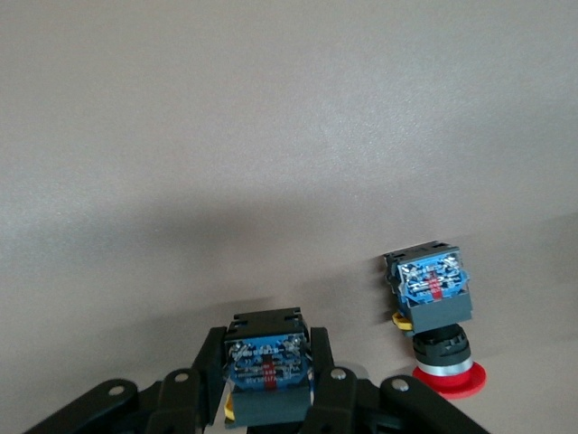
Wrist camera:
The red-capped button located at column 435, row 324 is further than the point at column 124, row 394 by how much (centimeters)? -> ~7.1 centimetres
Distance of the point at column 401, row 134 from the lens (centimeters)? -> ~19.3 centimetres
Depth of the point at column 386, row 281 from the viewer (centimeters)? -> ~19.8 centimetres
